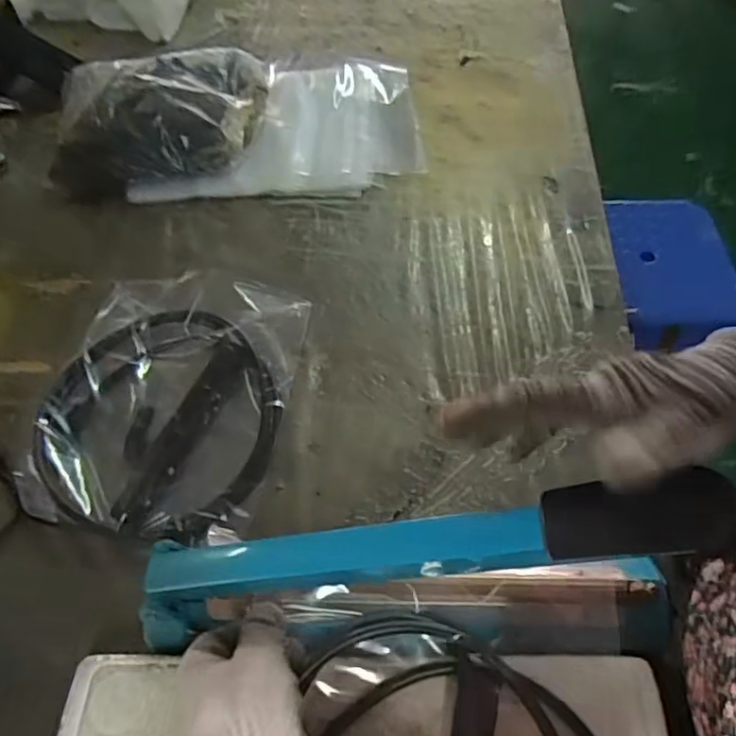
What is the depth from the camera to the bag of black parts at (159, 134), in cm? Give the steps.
Opposite edges: (58, 137), (264, 109)
True size across the view ≈ 27.3 cm
Size in the image = √((264 - 58)² + (137 - 109)²) = 208 px
Focal length ≈ 600 px
Distance = focal length · true size / size in the image = 600 · 27.3 / 208 = 78.8 cm
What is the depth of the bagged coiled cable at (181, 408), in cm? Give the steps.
Opposite edges: (203, 272), (128, 537)
True size across the view ≈ 27.3 cm
Size in the image = √((203 - 128)² + (537 - 272)²) = 275 px
Distance = focal length · true size / size in the image = 600 · 27.3 / 275 = 59.6 cm
